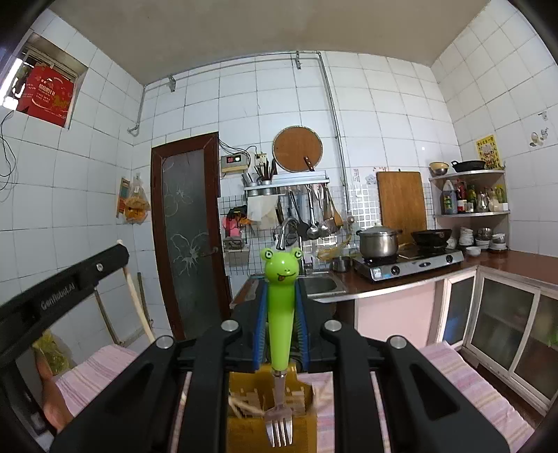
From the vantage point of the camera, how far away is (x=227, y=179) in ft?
5.136

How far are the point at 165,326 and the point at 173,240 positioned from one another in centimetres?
83.6

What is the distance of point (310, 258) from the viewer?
1480 millimetres

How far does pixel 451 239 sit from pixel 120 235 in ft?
9.154

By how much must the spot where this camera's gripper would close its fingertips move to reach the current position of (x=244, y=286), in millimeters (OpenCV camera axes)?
(-219, 320, 1146)

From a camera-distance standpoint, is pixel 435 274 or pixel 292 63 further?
pixel 292 63

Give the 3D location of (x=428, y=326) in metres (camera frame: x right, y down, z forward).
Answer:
(0.954, 0.628, 1.035)

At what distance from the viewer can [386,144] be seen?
151.2 centimetres

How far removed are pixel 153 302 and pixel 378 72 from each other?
3.028 meters

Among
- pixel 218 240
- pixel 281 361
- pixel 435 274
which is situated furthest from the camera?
pixel 218 240

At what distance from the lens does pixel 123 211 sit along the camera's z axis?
148.1 cm

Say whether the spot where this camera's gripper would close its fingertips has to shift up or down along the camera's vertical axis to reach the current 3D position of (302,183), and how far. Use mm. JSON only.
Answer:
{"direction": "up", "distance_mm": 358}

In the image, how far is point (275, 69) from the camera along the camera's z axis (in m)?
1.527

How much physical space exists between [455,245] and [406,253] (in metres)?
0.696

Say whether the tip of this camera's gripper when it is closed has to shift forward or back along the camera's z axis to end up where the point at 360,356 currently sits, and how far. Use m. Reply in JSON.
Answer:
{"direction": "back", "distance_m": 0.074}

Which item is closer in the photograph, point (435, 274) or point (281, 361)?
point (281, 361)

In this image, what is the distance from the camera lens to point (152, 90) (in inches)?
61.77

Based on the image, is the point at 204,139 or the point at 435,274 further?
the point at 204,139

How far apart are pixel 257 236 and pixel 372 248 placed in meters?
0.807

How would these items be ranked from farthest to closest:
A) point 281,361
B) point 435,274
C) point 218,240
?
point 218,240, point 435,274, point 281,361

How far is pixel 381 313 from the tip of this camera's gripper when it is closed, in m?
1.112

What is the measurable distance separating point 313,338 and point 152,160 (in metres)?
2.024

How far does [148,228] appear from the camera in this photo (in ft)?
5.329

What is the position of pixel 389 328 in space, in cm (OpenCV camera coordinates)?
(62.8, 57.2, 101.8)

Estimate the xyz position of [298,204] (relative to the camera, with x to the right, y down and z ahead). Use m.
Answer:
(0.130, -0.167, 1.482)

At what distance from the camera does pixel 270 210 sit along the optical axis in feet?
4.702

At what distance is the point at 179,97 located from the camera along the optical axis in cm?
156.9
